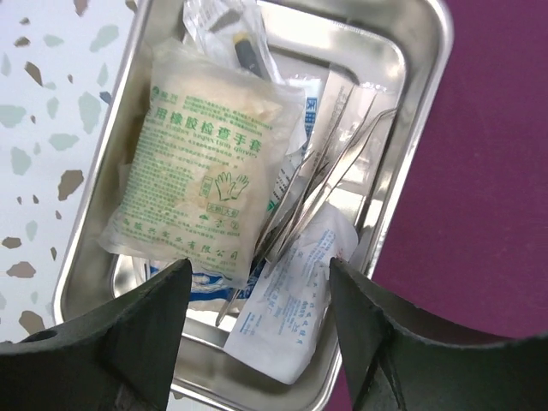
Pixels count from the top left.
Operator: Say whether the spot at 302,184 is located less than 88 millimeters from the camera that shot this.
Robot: No
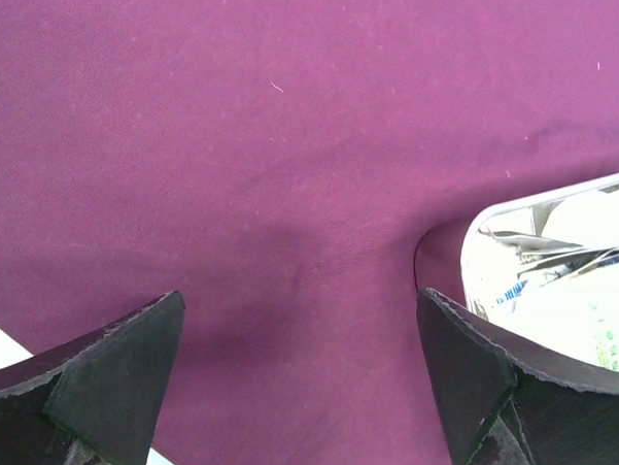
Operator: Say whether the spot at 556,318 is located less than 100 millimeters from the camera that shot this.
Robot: No
